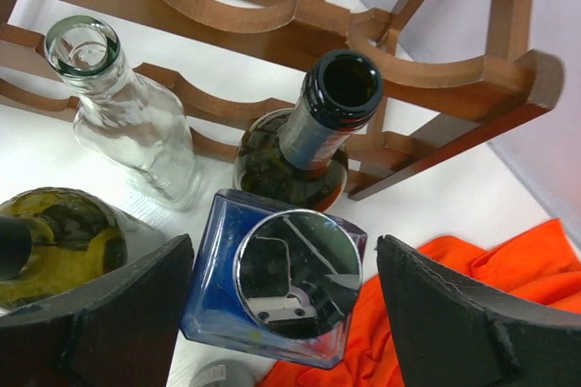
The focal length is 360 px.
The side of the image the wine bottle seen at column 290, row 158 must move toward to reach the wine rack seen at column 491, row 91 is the right.
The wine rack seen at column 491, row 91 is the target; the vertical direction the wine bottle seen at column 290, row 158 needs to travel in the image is up.
